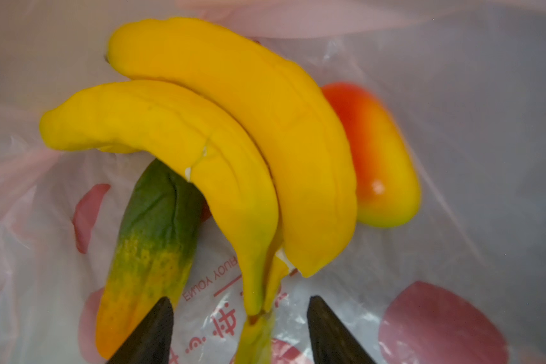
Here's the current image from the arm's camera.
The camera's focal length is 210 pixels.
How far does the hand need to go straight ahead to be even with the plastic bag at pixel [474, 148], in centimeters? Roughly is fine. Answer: 6 centimeters
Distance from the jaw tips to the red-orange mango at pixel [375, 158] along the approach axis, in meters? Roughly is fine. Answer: 0.04 meters
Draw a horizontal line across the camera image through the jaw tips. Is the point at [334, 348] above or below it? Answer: Below
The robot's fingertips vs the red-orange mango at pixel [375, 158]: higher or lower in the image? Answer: Lower
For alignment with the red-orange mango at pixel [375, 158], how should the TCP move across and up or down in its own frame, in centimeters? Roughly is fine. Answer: Right by 7 centimeters, up by 5 centimeters
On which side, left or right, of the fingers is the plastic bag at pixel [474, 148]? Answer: Right
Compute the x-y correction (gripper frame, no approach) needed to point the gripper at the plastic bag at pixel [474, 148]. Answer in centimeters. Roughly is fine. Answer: Right by 14 centimeters, up by 5 centimeters
